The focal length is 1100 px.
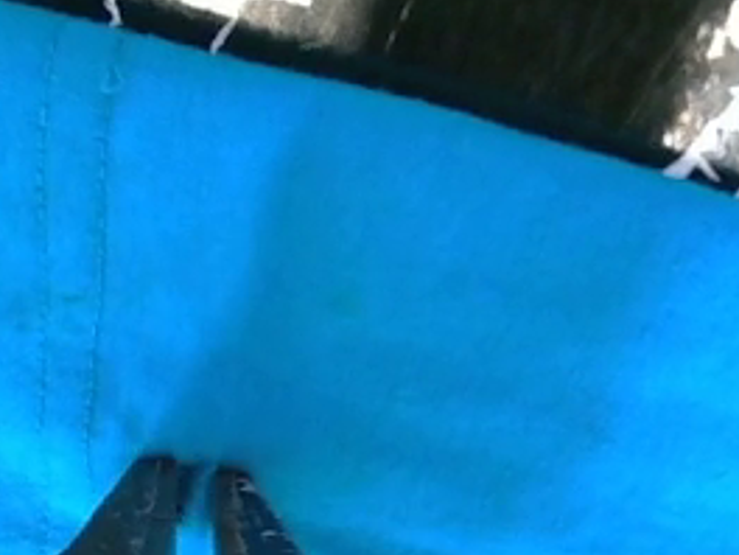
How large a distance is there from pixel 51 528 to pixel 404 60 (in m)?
0.082

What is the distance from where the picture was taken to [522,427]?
0.435 feet

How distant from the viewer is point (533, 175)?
118mm

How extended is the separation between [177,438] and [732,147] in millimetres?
73

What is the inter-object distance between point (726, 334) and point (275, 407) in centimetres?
5.2

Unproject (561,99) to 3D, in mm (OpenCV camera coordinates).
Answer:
(19, -18, 118)

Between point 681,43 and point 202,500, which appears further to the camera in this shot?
point 202,500

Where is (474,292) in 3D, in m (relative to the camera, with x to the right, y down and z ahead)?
(0.011, 0.002, 0.125)

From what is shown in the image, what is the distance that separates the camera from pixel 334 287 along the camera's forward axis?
0.127m

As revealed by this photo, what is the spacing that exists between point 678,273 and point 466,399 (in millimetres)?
28

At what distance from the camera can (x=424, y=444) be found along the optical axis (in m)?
0.136

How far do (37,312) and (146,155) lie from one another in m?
0.026

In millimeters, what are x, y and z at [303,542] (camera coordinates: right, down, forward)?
(-9, 36, 145)

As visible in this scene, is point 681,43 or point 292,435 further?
point 292,435

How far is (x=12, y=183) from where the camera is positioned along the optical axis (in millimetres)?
126

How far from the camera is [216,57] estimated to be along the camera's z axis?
0.390 feet

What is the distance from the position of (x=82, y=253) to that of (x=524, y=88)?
0.176 feet

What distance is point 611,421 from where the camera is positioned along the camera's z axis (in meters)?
0.131

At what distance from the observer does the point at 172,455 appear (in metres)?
0.141

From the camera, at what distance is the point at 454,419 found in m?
0.133

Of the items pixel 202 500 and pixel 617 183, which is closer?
pixel 617 183
